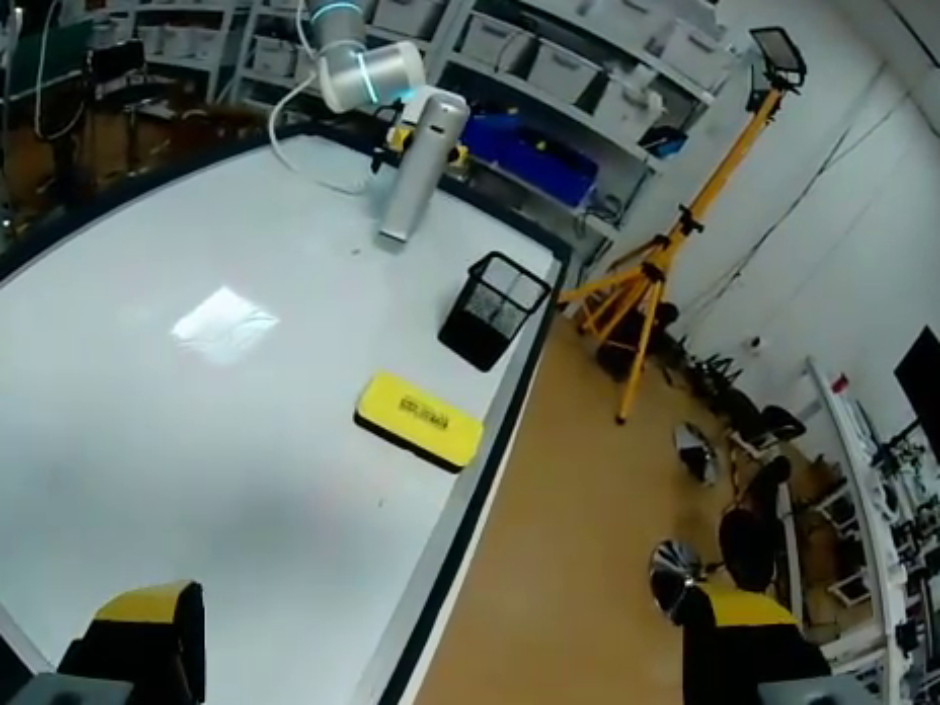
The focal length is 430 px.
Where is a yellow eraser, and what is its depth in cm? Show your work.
Position in the image: (400, 412)
Opposite edges: (365, 393), (474, 452)
Size in the image = sqrt((474 - 365)**2 + (452 - 393)**2) = 124 px
True size ~ 10.7 cm
Distance = focal length * true size / size in the image = 430 * 10.7 / 124 = 37.1 cm
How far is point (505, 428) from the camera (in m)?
0.444
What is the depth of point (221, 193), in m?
0.509
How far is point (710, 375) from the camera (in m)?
2.402
